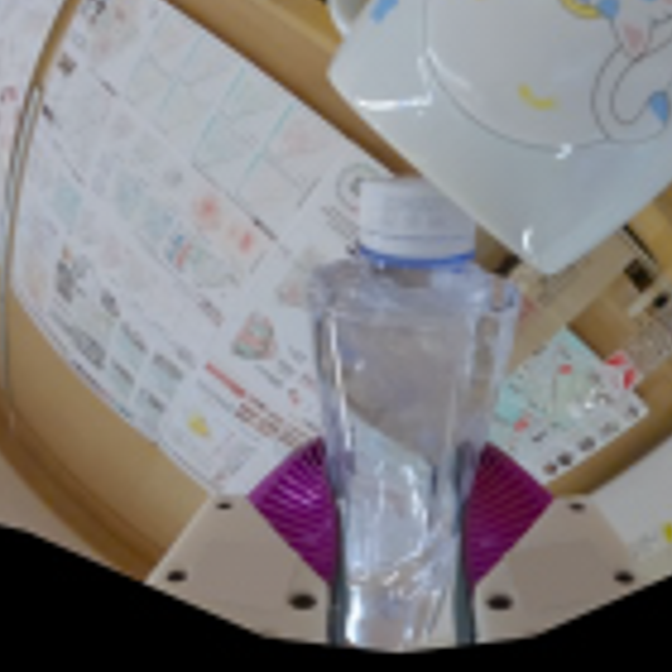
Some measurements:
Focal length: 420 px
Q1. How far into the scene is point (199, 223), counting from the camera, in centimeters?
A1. about 81.1 cm

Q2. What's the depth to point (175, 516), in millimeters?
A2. about 1565 mm

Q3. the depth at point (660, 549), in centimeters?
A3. about 56.7 cm

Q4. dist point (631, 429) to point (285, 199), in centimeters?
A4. about 90.9 cm

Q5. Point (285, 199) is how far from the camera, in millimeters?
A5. about 726 mm

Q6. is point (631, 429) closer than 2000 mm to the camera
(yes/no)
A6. yes

